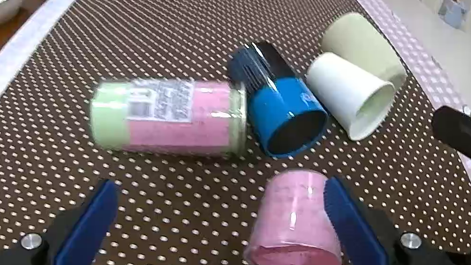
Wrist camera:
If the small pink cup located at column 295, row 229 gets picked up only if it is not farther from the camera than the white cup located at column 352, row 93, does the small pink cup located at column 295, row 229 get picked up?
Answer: Yes
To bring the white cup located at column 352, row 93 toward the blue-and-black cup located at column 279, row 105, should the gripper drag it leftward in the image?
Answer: Yes
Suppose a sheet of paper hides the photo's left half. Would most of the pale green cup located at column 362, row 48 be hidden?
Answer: No
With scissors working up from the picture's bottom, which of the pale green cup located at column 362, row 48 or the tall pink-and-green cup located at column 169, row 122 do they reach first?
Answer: The tall pink-and-green cup
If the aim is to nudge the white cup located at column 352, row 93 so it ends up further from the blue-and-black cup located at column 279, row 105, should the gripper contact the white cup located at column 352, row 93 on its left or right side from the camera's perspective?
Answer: Left
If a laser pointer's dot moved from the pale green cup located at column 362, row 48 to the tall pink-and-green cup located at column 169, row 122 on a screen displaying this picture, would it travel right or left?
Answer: Left
